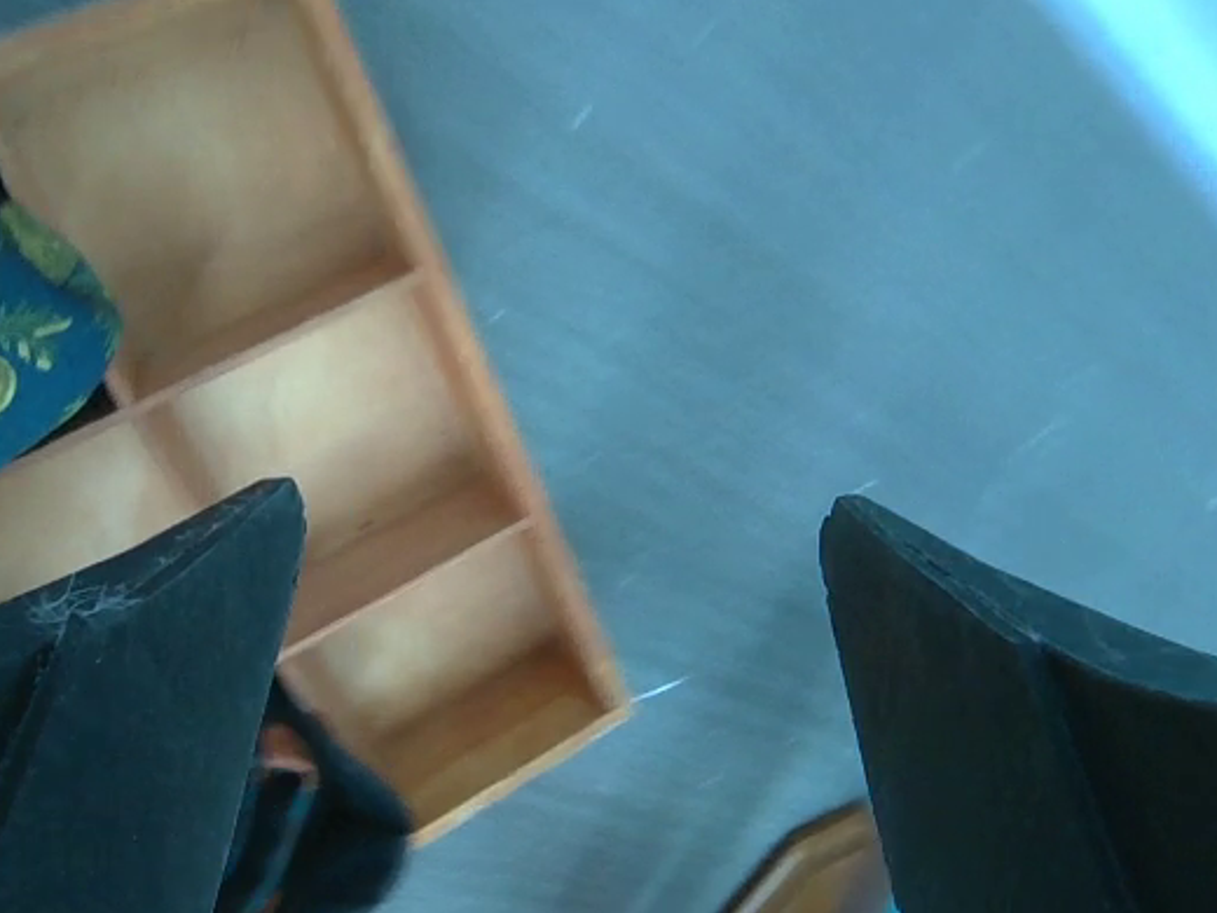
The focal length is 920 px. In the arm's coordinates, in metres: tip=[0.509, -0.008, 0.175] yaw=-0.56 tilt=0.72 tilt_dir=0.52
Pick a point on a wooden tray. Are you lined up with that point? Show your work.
Wooden tray: at (190, 122)
Where the gripper would land, going straight down: (373, 327)
Offset right in the picture ~ -0.050 m
Offset up in the picture ~ 0.062 m
Picture right, in the arm's axes = (cos(yaw), sin(yaw)) = (cos(-0.56), sin(-0.56)) = (0.847, -0.531)
Picture up, in the arm's axes = (-sin(yaw), cos(yaw)) = (0.531, 0.847)
Move = offset right * picture right + offset up * picture up = -0.050 * (0.847, -0.531) + 0.062 * (0.531, 0.847) = (-0.009, 0.079) m
Target = tip + move = (0.509, -0.008) + (-0.009, 0.079) = (0.500, 0.071) m
Length of the move = sqrt((-0.009)**2 + 0.079**2) = 0.080 m
Lined up (within 0.02 m)? 0.080 >= 0.02, so no
